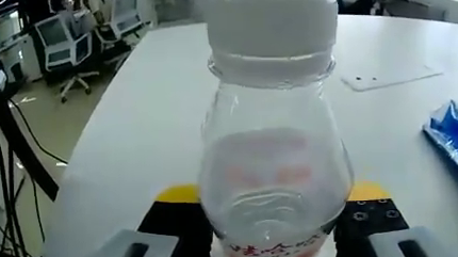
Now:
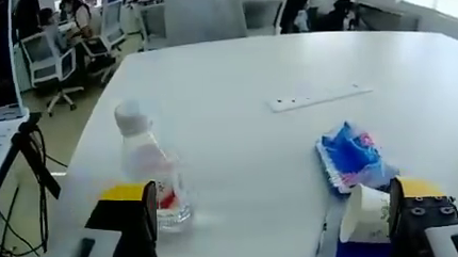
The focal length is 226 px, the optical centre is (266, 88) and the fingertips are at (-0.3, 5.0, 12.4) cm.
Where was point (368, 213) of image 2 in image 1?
out of view
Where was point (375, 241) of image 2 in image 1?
out of view
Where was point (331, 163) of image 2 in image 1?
[452, 149]
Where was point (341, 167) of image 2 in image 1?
out of view
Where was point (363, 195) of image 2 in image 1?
out of view
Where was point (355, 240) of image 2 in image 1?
out of view
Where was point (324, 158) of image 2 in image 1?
[441, 143]
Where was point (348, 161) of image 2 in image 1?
out of view
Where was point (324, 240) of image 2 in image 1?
out of view
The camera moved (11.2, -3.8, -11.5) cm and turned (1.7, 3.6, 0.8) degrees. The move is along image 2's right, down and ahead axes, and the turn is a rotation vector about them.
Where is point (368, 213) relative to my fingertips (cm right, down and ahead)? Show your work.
In image 1: out of view, so can't triangulate
Depth ≈ 18.4 cm
Right of the camera ≈ 10.3 cm
Down from the camera ≈ 12.6 cm
Offset = (right, down, depth) - fingertips = (10.3, 12.6, 18.4) - (-0.3, 5.0, 12.4) = (10.6, 7.6, 6.0) cm
Between the fingers? no
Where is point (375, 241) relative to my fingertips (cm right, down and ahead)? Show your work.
In image 1: out of view, so can't triangulate
Depth ≈ 17.9 cm
Right of the camera ≈ 11.7 cm
Down from the camera ≈ 16.4 cm
Offset = (right, down, depth) - fingertips = (11.7, 16.4, 17.9) - (-0.3, 5.0, 12.4) = (12.0, 11.4, 5.5) cm
Between the fingers? no
